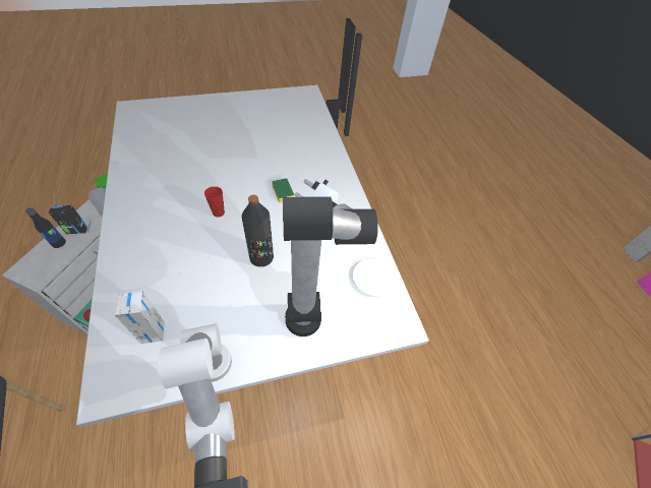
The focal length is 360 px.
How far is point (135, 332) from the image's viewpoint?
105.2cm

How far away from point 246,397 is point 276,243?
2.934 ft

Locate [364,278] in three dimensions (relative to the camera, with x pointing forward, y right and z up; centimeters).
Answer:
(130.2, 14.0, -12.2)

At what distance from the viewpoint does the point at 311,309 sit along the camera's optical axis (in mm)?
1073

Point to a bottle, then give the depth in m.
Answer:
[257,233], 1.148 m

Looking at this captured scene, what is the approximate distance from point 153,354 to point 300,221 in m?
0.72

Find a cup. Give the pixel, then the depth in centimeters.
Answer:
(215, 203), 135.7 centimeters

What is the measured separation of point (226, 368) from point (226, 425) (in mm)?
297

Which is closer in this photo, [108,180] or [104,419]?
[104,419]

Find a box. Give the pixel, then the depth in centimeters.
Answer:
[139,317], 98.5 centimeters

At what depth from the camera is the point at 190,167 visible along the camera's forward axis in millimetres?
1585

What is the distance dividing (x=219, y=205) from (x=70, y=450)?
131.7 cm

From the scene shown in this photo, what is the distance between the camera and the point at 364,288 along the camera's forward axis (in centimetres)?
126.9

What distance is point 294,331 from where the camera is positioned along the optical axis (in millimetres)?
1142

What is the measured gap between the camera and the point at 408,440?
1728 mm

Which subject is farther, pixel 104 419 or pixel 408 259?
pixel 408 259

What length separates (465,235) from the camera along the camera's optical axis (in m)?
2.50

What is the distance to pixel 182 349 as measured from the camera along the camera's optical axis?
2.386 ft

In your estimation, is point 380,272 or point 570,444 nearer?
point 380,272

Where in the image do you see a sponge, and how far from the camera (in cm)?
(282, 189), 149.6 cm

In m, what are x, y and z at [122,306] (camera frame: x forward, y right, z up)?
(0.968, -0.541, -0.167)
